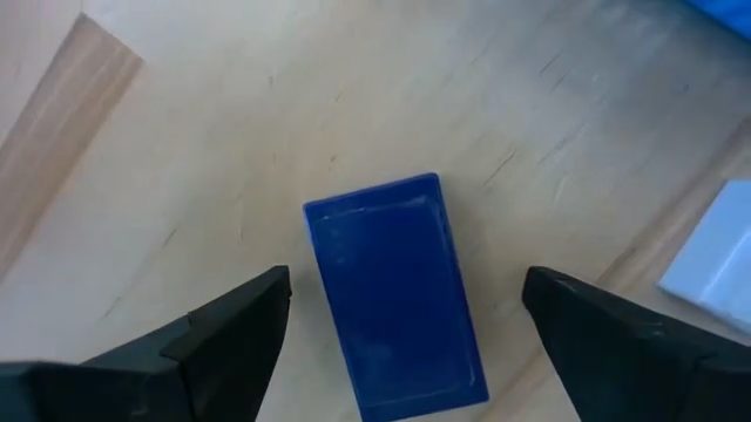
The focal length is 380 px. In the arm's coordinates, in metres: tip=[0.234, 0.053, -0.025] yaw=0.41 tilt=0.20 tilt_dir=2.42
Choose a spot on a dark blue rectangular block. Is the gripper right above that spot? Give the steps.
Dark blue rectangular block: pixel (397, 293)
Where the gripper would land: (414, 280)
Offset right in the image ~ -0.004 m
Offset up in the image ~ 0.003 m
Image right, in the arm's axes = (cos(yaw), sin(yaw)) = (cos(0.41), sin(0.41)) = (0.917, 0.399)
Image up, in the arm's axes = (-sin(yaw), cos(yaw)) = (-0.399, 0.917)
Move = offset right * image right + offset up * image up = -0.004 * (0.917, 0.399) + 0.003 * (-0.399, 0.917) = (-0.005, 0.001) m
New position = tip + move = (0.234, 0.053) + (-0.005, 0.001) = (0.229, 0.054) m
Length of the move = sqrt((-0.005)**2 + 0.001**2) = 0.005 m
Lined up (within 0.02 m)? 0.005 < 0.02, so yes
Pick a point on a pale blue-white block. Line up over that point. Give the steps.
Pale blue-white block: pixel (716, 252)
Where the gripper would land: (414, 280)
Offset right in the image ~ 0.073 m
Offset up in the image ~ 0.013 m
Image right, in the arm's axes = (cos(yaw), sin(yaw)) = (cos(0.41), sin(0.41)) = (0.917, 0.399)
Image up, in the arm's axes = (-sin(yaw), cos(yaw)) = (-0.399, 0.917)
Move = offset right * image right + offset up * image up = 0.073 * (0.917, 0.399) + 0.013 * (-0.399, 0.917) = (0.062, 0.041) m
New position = tip + move = (0.234, 0.053) + (0.062, 0.041) = (0.296, 0.094) m
Length of the move = sqrt(0.062**2 + 0.041**2) = 0.074 m
Already lined up (within 0.02 m)? 0.074 >= 0.02, so no
